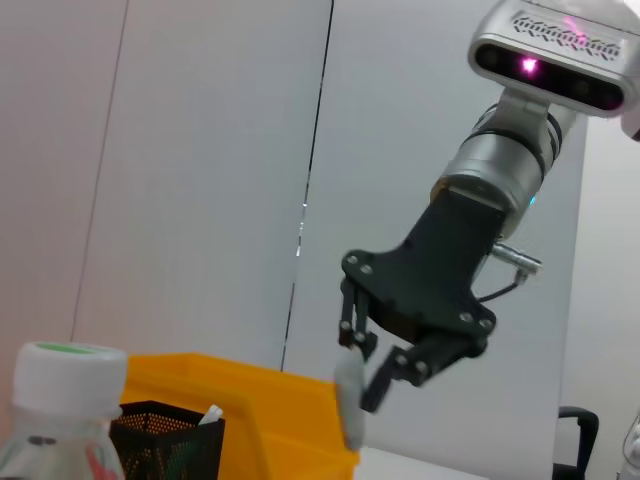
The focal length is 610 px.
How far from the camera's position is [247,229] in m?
0.849

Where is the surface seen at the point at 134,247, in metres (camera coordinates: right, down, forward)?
(-0.198, 0.005, 0.676)

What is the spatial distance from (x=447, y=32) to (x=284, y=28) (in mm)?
241

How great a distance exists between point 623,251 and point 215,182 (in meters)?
1.897

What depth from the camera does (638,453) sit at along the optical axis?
1675mm

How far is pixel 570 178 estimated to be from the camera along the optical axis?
81.7 centimetres

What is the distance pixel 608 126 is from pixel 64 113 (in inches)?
85.33

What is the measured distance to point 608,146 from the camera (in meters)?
2.266

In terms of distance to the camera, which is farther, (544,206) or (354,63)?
(354,63)

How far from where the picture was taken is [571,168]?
0.818 m

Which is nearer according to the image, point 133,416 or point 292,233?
point 133,416

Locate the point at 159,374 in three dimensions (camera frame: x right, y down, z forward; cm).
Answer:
(-12.7, 10.9, 50.6)

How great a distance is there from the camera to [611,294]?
221.5 cm

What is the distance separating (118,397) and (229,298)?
2.100 feet

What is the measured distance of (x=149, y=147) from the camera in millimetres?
685

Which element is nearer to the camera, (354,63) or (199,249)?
(199,249)

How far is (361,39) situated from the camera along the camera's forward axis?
966 mm

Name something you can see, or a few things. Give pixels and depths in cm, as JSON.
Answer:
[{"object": "pen holder", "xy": [164, 440], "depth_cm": 36.7}]
